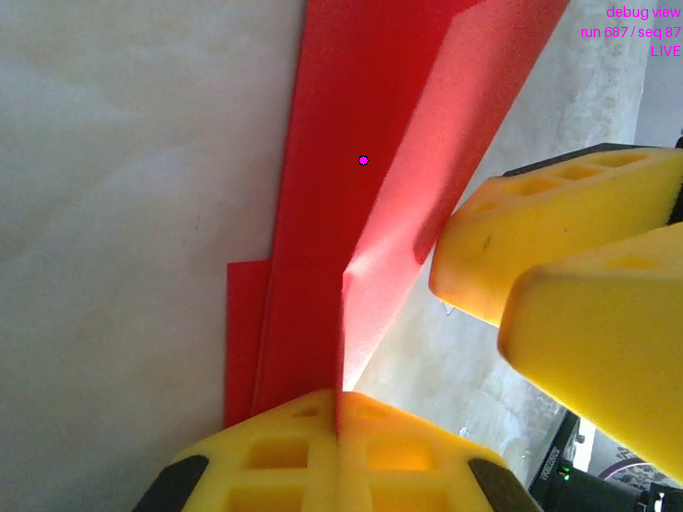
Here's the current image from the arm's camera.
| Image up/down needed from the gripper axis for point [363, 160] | up |
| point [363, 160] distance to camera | 7.4cm |
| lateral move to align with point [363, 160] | 0.4cm to the right |
